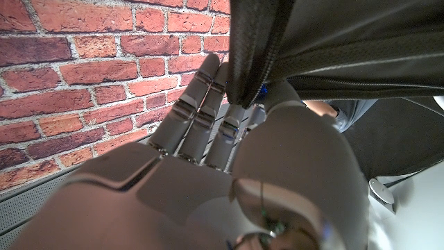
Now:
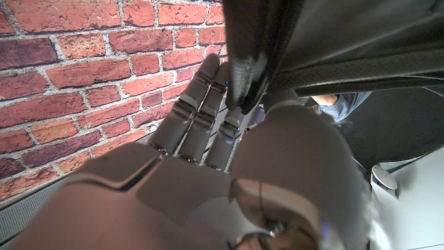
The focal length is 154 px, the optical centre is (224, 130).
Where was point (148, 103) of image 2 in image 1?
[152, 104]
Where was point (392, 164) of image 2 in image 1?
[389, 178]
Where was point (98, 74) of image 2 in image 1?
[107, 74]
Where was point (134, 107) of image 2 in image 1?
[139, 108]
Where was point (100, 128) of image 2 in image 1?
[105, 125]
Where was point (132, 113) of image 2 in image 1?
[136, 113]
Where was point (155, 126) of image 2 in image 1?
[157, 126]
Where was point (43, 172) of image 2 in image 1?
[45, 164]
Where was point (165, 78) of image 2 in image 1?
[170, 81]
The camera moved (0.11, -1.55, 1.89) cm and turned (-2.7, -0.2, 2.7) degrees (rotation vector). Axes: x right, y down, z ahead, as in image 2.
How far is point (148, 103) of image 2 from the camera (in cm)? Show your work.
Same point in image 1: (152, 104)
Lens distortion: small
Corrected for the turn = (152, 104) rotated by (2.7, 0.2, -2.7) degrees = (151, 100)
Disparity in x = 151 - 148 = 3 px, too small to triangulate
Depth by eye: about 60.6 cm
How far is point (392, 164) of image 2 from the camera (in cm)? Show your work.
Same point in image 1: (389, 178)
Lens distortion: small
Corrected for the turn = (389, 178) rotated by (2.7, 0.2, -2.7) degrees = (390, 163)
Disparity in x = 390 - 392 = -2 px, too small to triangulate
Depth by eye: about 165.7 cm
